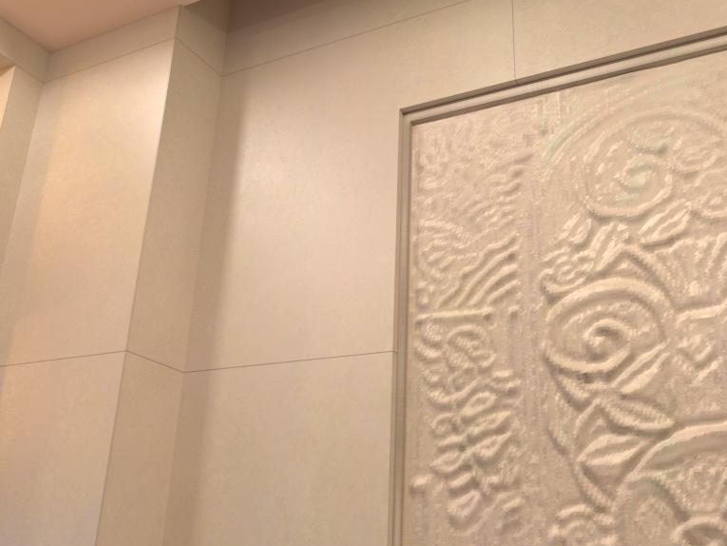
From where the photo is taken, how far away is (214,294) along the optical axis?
61.5 inches

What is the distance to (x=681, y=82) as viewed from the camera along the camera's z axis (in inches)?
50.7

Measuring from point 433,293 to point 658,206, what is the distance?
36 centimetres

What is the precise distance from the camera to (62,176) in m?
1.66

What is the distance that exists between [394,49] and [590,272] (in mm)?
579

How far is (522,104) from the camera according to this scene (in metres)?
1.41

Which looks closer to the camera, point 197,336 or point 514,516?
point 514,516

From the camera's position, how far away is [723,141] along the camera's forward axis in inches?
48.3

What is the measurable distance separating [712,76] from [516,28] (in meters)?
0.33

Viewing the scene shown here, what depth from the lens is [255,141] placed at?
5.41ft

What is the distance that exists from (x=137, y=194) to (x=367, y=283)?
1.54ft

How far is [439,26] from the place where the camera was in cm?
152

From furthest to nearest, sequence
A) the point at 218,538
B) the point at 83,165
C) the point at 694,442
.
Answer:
the point at 83,165 → the point at 218,538 → the point at 694,442

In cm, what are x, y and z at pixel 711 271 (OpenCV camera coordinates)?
(48, 0, 118)

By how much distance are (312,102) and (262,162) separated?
15cm

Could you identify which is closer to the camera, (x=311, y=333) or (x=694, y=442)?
(x=694, y=442)

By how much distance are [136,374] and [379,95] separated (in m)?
0.66

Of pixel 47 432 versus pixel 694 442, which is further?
pixel 47 432

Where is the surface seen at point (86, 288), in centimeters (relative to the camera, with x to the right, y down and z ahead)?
(-50, 3, 151)

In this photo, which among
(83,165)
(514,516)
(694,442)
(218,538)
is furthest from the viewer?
(83,165)

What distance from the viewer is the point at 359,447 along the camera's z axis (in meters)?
1.31

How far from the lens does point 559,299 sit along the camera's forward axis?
4.16 ft

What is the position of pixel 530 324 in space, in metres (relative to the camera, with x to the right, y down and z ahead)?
(0.25, 0.08, 1.28)
